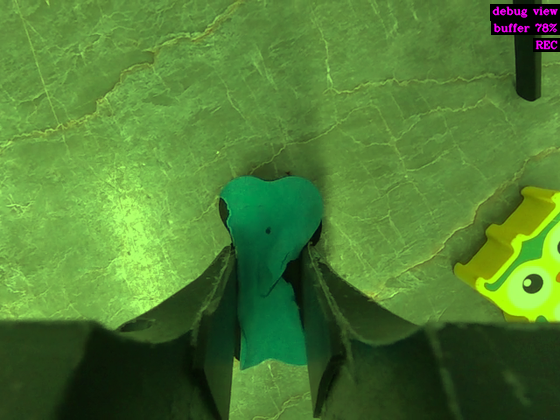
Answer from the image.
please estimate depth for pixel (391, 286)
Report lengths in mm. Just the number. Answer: 164
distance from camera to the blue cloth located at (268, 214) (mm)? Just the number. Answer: 132
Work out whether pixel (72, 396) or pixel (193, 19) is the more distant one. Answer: pixel (193, 19)
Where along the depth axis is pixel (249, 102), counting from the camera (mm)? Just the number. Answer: 148
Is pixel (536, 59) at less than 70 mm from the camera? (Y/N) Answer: N.
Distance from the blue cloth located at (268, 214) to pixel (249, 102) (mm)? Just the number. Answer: 47
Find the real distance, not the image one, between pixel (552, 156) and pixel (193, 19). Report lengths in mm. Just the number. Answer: 154
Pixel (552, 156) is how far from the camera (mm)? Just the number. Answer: 156
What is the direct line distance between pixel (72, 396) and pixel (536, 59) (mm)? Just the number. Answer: 164
